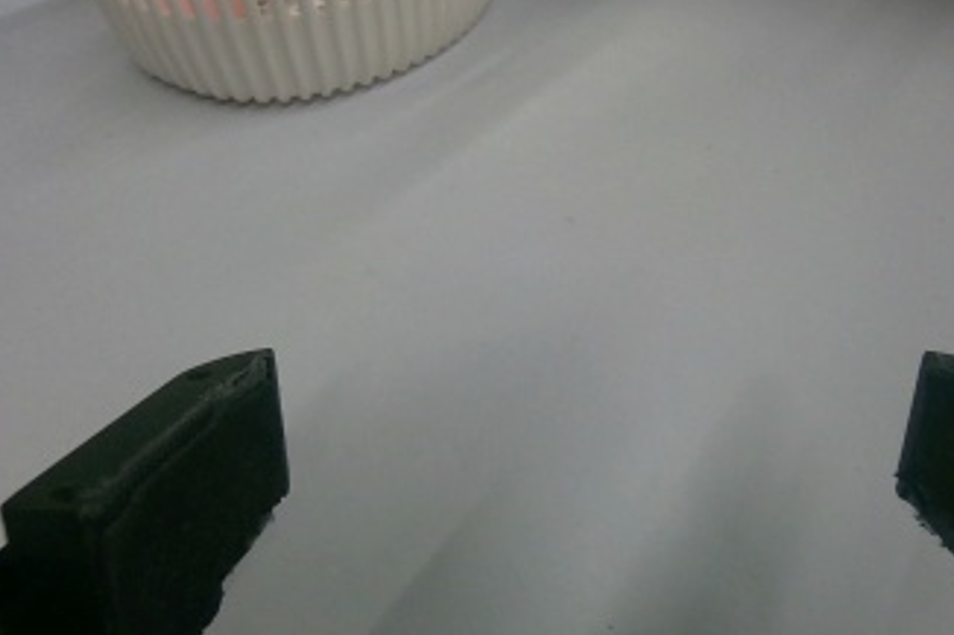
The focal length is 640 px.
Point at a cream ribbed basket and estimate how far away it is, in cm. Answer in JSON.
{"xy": [241, 39], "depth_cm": 19.6}
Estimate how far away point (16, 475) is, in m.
0.136
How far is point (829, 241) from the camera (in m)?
0.192
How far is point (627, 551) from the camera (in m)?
0.132
